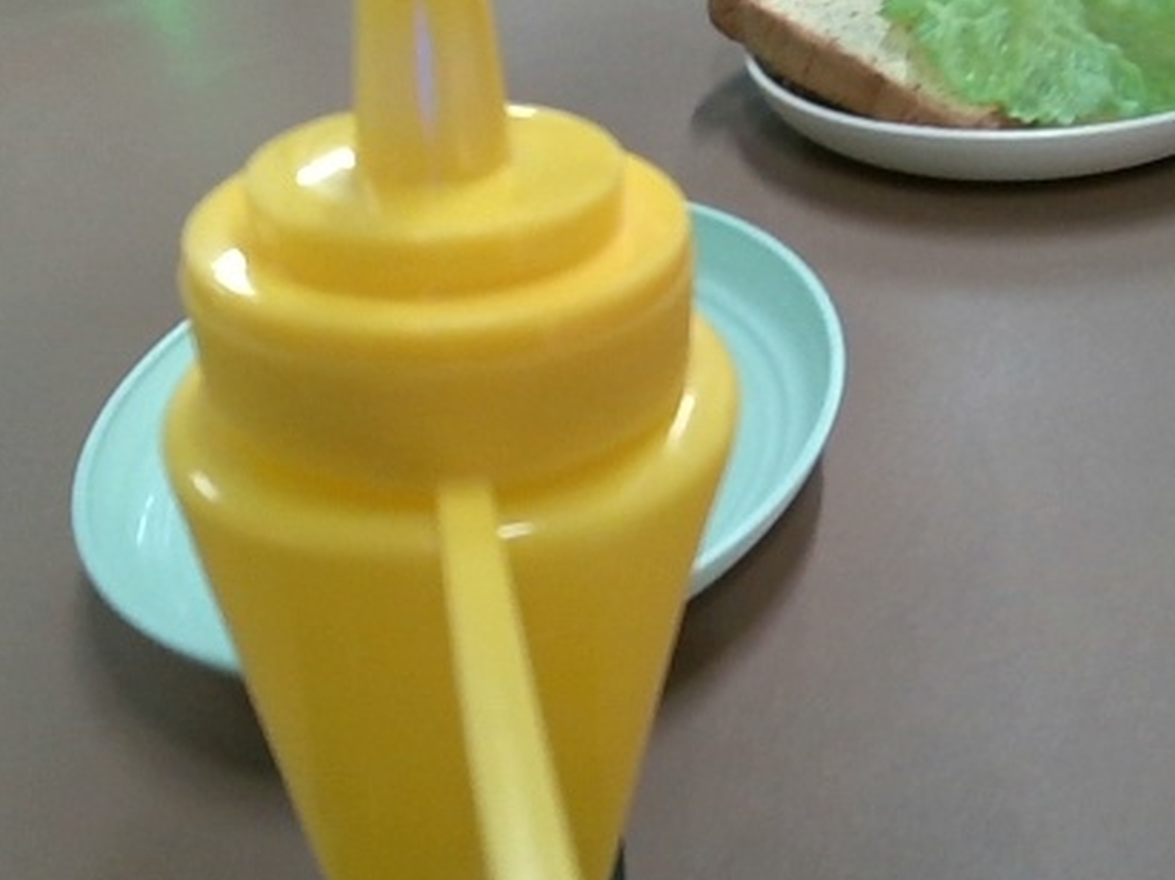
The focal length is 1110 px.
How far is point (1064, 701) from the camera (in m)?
0.216
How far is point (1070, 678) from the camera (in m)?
0.219
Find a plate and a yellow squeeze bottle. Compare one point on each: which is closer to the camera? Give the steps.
Plate: pixel (770, 310), depth: about 30.2 cm
Yellow squeeze bottle: pixel (453, 415), depth: about 8.8 cm
Depths: 8.8 < 30.2
Answer: yellow squeeze bottle
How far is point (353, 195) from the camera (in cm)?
8.9
